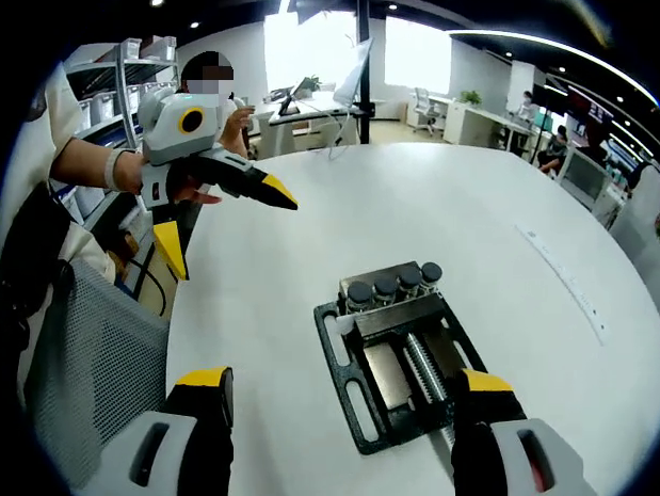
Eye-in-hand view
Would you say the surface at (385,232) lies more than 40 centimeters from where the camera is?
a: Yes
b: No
b
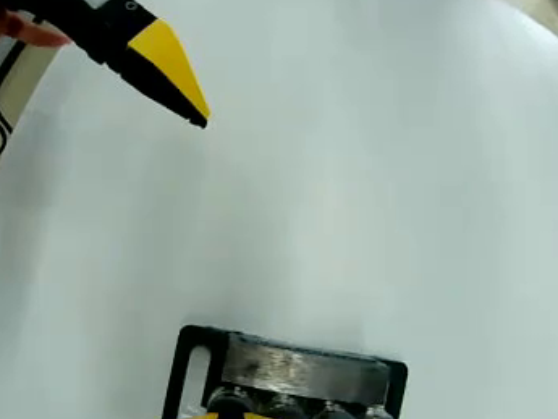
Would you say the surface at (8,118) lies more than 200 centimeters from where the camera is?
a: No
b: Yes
a
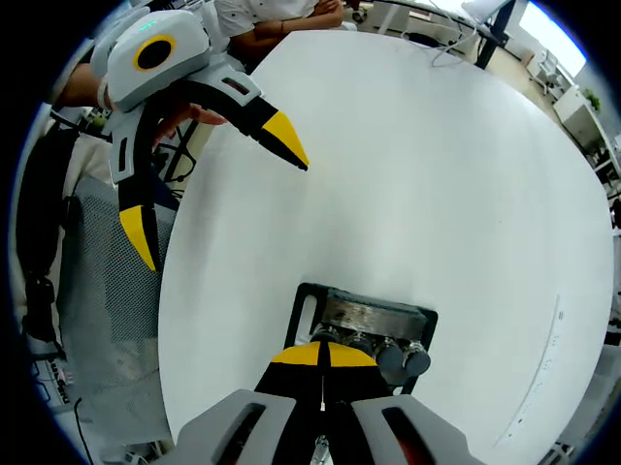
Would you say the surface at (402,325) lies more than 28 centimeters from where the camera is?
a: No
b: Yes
a
